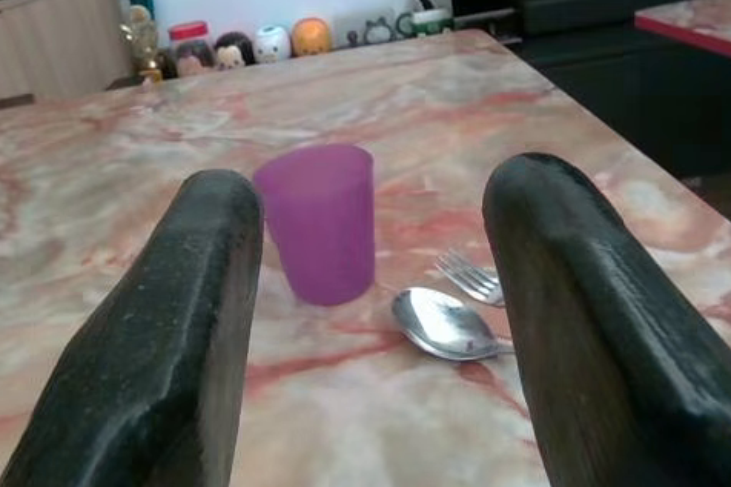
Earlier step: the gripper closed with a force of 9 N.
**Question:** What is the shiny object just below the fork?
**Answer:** a spoon

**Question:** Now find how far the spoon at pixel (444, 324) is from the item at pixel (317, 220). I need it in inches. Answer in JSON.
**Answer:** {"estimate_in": 3.5}

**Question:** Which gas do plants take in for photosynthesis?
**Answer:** carbon dioxide

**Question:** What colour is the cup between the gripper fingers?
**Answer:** purple

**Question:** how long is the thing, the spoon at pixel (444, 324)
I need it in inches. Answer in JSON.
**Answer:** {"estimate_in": 2.3}

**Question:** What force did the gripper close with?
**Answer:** 9 N

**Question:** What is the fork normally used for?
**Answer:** picking up and eating food

